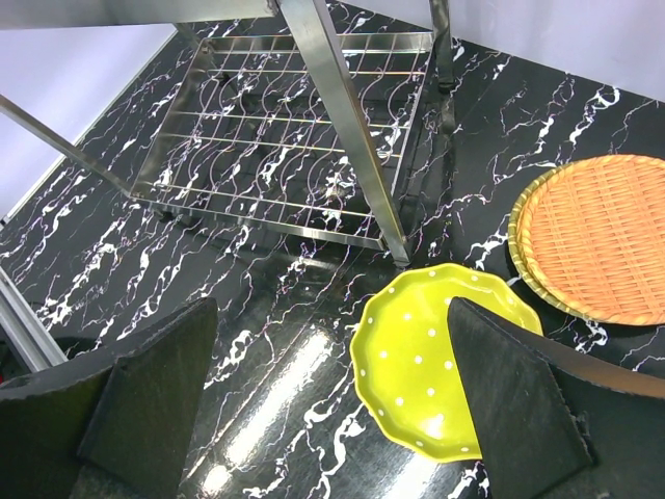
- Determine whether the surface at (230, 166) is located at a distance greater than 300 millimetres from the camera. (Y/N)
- Y
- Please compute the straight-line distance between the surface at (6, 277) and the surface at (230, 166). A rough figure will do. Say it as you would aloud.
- four hundred thirty-four millimetres
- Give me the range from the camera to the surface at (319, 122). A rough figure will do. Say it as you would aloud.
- five hundred ninety-six millimetres
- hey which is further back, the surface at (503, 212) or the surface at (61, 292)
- the surface at (61, 292)
